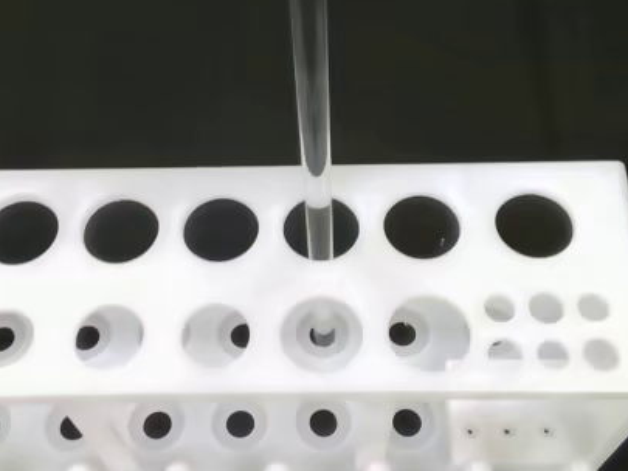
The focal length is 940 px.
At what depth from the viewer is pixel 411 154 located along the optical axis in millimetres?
380

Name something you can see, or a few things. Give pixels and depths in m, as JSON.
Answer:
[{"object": "rack", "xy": [234, 367], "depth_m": 0.248}, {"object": "rod", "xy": [307, 34], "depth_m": 0.210}]

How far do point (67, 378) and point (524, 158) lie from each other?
209 millimetres

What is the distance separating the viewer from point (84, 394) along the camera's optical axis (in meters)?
0.25

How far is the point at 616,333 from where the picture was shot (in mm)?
252

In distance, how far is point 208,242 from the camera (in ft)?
1.12

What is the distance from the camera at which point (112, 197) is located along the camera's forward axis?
0.898ft

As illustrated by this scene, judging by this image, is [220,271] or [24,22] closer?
[220,271]

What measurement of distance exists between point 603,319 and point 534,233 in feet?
0.31

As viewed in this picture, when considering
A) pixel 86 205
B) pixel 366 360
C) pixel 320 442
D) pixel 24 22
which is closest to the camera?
pixel 366 360

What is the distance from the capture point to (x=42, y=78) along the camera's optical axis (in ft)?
1.31

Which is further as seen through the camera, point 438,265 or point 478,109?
point 478,109

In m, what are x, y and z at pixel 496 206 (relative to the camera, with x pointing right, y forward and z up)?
(0.052, 0.270, 0.008)

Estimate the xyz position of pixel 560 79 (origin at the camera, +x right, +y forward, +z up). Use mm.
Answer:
(103, 397, 65)

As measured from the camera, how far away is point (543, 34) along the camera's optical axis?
408 mm

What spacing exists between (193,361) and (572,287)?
10.4 cm

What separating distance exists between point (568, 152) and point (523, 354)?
0.15 metres

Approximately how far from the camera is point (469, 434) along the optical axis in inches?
12.32
